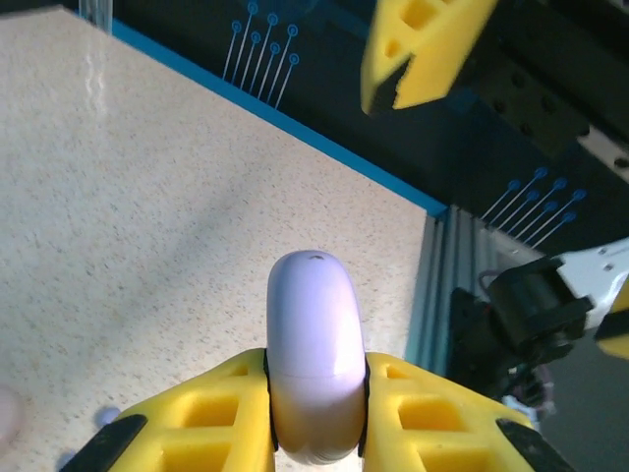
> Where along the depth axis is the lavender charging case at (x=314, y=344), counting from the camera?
I'd estimate 7.2 centimeters.
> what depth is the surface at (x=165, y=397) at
I'd estimate 6.7 centimeters.
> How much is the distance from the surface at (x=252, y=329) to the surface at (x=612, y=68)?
The distance is about 33.1 centimeters.
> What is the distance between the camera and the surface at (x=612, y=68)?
It's roughly 13.3 centimeters from the lens.
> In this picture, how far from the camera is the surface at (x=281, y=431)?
7.3 centimeters.
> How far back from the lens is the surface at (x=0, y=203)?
It's 36.2 centimeters away.
